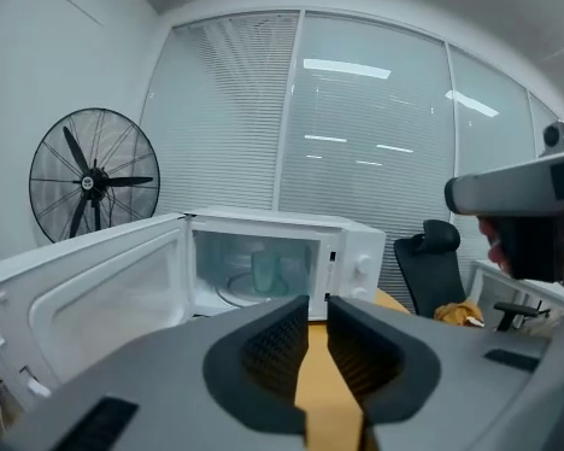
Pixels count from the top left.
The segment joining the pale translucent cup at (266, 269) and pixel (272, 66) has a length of one thousand one hundred fifty-nine millimetres.
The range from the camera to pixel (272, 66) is eight hundred ninety-five millimetres.
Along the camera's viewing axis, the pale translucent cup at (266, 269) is four hundred seventy-one millimetres out.
